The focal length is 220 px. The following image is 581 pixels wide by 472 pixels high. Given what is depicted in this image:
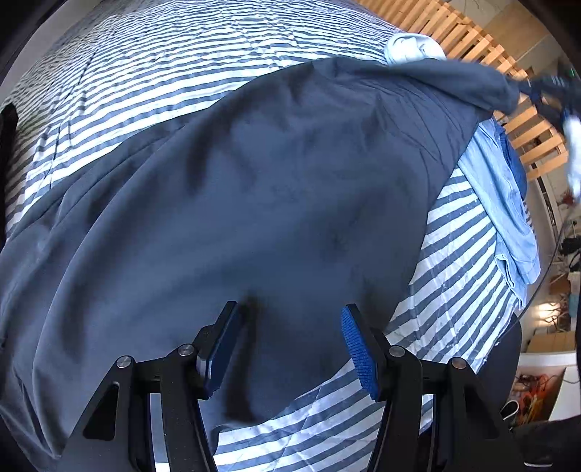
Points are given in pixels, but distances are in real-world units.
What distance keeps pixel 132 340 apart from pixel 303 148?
201mm

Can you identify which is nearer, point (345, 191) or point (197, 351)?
point (197, 351)

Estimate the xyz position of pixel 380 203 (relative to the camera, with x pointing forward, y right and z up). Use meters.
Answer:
(0.190, 0.081, 0.038)

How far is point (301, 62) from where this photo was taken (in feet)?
0.75

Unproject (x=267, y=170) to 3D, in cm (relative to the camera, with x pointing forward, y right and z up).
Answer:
(16.8, -1.8, 5.9)

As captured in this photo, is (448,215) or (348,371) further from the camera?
(448,215)

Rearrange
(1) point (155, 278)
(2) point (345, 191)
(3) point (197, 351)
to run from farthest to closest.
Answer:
(2) point (345, 191)
(1) point (155, 278)
(3) point (197, 351)

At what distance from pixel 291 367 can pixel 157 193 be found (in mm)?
155

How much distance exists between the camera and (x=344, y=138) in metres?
0.19

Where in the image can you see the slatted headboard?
(468, 32)

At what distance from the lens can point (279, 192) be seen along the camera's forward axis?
0.542 ft

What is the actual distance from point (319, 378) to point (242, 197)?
0.15m

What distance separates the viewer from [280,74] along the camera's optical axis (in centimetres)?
19.0

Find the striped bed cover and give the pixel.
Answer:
(145, 84)

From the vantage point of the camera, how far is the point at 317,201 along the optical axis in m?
0.17

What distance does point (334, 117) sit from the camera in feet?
0.64

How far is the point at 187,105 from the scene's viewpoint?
0.18 meters

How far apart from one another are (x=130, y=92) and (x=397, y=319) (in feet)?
1.25

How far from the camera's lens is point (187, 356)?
0.07 metres

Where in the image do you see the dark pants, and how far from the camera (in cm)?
(261, 203), 16.0 cm
